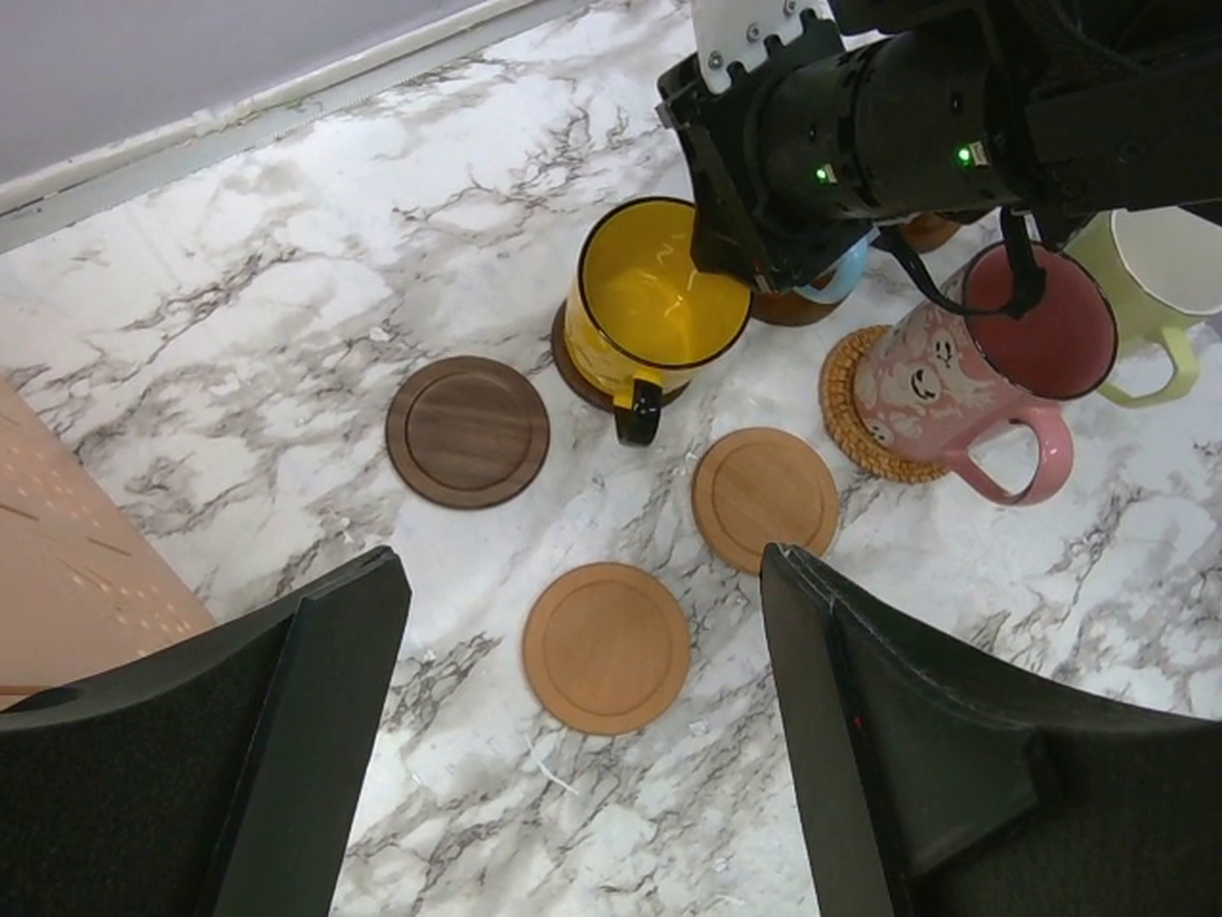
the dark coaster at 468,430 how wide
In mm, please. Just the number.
89
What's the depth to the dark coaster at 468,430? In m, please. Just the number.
0.417
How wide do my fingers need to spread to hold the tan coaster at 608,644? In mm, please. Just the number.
90
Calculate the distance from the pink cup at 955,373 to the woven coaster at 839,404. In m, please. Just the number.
0.101
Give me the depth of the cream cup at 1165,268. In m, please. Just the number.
0.392
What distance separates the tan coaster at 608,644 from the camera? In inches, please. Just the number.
15.7
